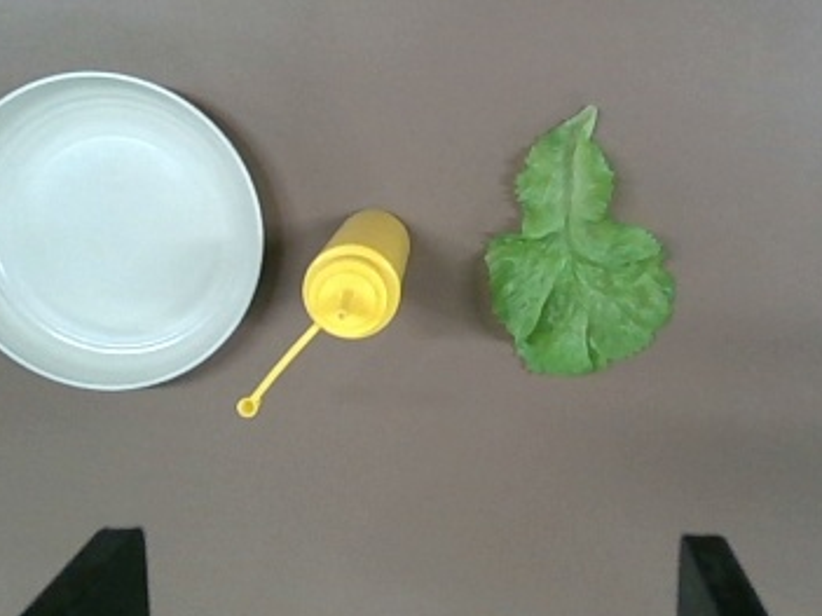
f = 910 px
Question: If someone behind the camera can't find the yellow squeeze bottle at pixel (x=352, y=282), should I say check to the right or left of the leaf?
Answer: left

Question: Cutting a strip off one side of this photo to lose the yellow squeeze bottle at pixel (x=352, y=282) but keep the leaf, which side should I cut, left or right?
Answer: left

